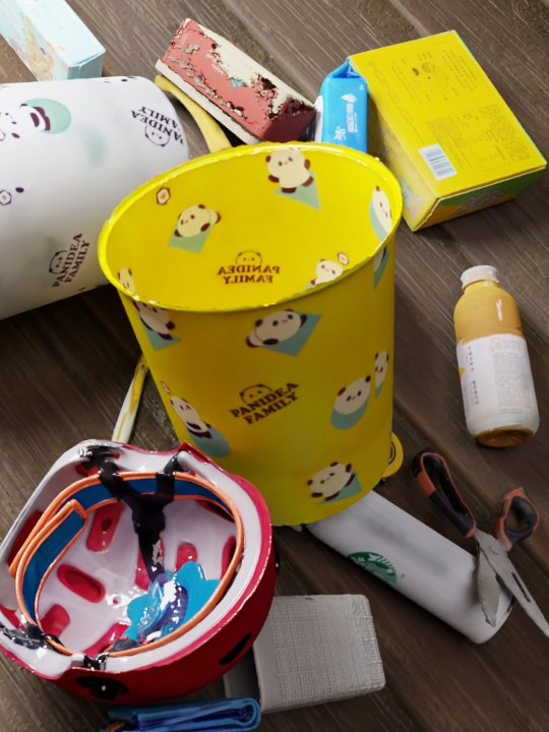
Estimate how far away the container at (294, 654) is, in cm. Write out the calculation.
Edges: (223, 676), (385, 676)
Physical size across the line of sight ≈ 13.6 cm
Size in pixels = 385 - 223 = 162 px
Focal length ≈ 930 px
Distance from the camera = focal length · physical size / size in pixels = 930 · 13.6 / 162 = 78.1 cm
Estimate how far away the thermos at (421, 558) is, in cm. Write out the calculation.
Edges: (341, 511), (506, 620)
Physical size across the line of sight ≈ 18.0 cm
Size in pixels = √((506 - 341)² + (620 - 511)²) = 198 px
Distance from the camera = focal length · physical size / size in pixels = 930 · 18.0 / 198 = 84.5 cm
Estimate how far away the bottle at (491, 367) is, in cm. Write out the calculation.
Edges: (478, 265), (507, 447)
Physical size across the line of sight ≈ 18.9 cm
Size in pixels = √((507 - 478)² + (447 - 265)²) = 184 px
Distance from the camera = focal length · physical size / size in pixels = 930 · 18.9 / 184 = 95.5 cm
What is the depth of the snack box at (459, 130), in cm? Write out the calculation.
Edges: (400, 43), (486, 207)
Physical size across the line of sight ≈ 21.3 cm
Size in pixels = √((486 - 400)² + (207 - 43)²) = 185 px
Distance from the camera = focal length · physical size / size in pixels = 930 · 21.3 / 185 = 107.1 cm
